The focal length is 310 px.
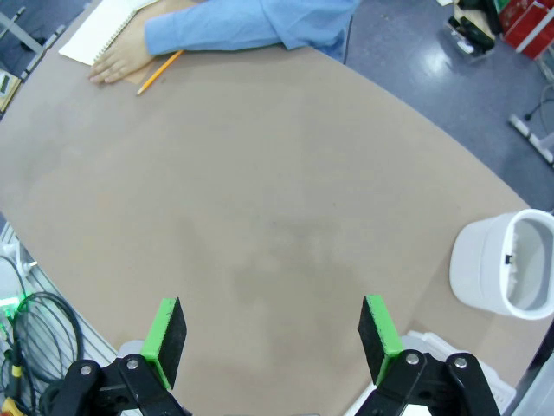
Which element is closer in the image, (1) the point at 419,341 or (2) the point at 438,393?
(2) the point at 438,393

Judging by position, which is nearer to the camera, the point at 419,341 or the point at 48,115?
the point at 419,341

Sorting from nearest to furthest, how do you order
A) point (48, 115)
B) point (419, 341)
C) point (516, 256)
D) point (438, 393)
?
point (438, 393), point (419, 341), point (516, 256), point (48, 115)

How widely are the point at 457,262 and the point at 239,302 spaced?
32.0 centimetres

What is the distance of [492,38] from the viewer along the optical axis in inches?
50.55

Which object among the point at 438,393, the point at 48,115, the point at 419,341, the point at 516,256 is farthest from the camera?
the point at 48,115

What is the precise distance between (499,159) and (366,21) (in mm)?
1041

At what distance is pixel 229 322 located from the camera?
432mm

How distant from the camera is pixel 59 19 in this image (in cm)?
151.7

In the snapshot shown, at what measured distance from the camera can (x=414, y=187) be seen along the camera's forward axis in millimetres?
443

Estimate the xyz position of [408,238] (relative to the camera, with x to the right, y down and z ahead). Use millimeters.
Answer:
(191, 35, 434)

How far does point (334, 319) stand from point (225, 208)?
22.4cm

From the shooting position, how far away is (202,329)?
432 mm

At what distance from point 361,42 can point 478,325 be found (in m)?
1.520

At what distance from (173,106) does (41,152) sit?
0.995 feet

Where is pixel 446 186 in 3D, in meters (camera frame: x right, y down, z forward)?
(0.262, -0.044, 0.441)

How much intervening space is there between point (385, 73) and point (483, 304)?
4.594ft

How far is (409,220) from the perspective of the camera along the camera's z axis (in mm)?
437

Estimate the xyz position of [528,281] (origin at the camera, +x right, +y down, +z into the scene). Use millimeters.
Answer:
(377, 99, 358)

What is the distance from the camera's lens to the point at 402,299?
42.2cm

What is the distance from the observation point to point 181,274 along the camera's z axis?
0.444 meters

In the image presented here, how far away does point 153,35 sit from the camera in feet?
1.480

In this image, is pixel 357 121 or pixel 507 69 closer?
pixel 357 121
